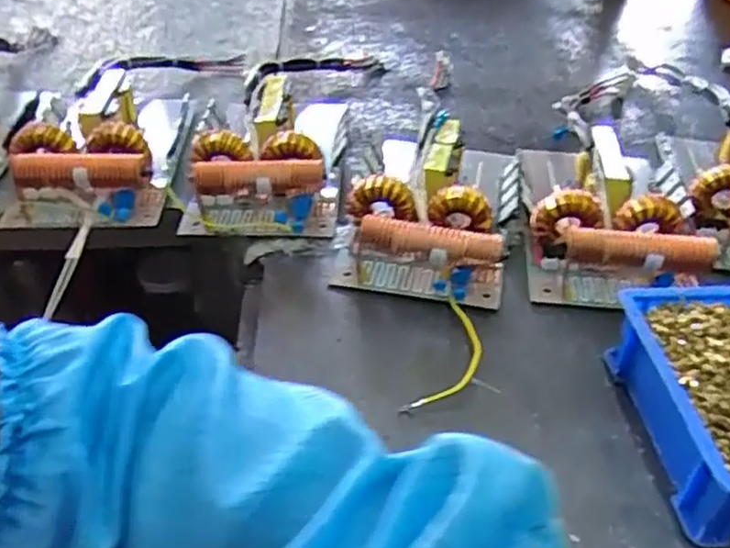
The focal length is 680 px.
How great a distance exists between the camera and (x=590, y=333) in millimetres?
486

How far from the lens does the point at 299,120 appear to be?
743mm

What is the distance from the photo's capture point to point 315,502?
23.1 centimetres

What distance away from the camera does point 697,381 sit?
379mm

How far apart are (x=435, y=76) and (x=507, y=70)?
0.110 m

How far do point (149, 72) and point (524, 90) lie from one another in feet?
1.410

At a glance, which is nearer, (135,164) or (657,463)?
(657,463)

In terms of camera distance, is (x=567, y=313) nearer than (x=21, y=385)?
No

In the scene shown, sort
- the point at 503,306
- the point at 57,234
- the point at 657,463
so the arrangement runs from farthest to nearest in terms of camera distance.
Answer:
the point at 57,234 → the point at 503,306 → the point at 657,463

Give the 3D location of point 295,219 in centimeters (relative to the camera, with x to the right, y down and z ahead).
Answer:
(-5.6, -4.4, 55.2)

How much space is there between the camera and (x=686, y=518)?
1.197ft

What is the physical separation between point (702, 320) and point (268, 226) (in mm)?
321

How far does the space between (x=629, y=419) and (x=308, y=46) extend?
0.644 m

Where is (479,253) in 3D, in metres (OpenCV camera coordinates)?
(0.079, -0.014, 0.470)

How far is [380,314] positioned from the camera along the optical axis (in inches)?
18.87

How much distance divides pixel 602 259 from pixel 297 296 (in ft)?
0.718

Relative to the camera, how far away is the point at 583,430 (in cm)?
41.0

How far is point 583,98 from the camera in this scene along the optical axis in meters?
0.766

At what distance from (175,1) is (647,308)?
854 millimetres

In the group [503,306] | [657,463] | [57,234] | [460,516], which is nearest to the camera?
[460,516]

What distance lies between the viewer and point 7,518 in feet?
0.765

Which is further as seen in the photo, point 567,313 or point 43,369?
point 567,313

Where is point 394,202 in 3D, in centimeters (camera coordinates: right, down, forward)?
(2.3, -5.4, 51.8)
